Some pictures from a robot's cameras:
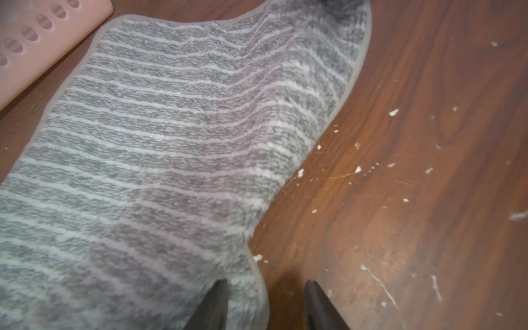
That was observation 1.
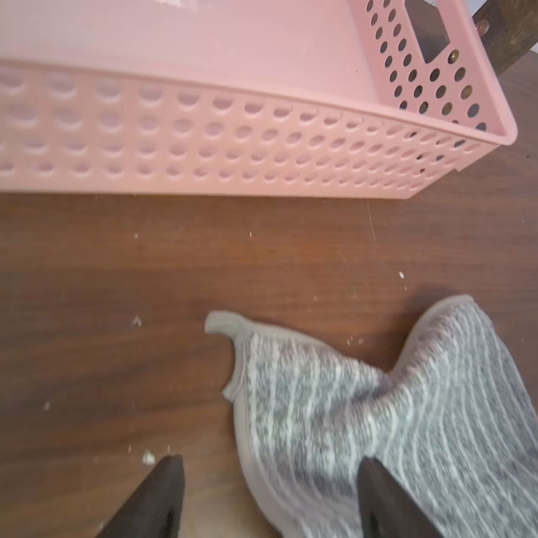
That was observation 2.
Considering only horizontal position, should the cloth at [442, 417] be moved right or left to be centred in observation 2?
Left.

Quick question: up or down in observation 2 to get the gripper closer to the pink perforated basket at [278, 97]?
Up.

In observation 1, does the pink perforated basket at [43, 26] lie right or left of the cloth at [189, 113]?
Left.

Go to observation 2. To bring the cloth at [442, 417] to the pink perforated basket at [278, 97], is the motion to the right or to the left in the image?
Left.

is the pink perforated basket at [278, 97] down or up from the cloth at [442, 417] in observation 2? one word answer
Up.

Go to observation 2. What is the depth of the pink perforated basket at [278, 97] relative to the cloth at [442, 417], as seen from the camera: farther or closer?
Closer.

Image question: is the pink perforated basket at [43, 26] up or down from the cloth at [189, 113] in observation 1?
Up.

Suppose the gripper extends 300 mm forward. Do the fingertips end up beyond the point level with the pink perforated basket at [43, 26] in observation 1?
Yes.

